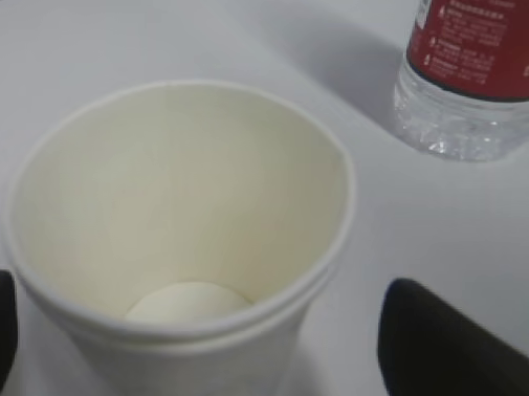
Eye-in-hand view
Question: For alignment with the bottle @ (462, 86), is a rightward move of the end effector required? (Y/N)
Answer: Y.

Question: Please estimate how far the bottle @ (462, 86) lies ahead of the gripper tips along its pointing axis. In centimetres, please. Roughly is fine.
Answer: 10 cm.

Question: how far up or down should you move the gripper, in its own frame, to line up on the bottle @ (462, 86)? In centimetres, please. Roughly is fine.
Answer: Up 3 cm.

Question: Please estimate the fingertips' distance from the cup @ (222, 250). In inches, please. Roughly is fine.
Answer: 2 in.

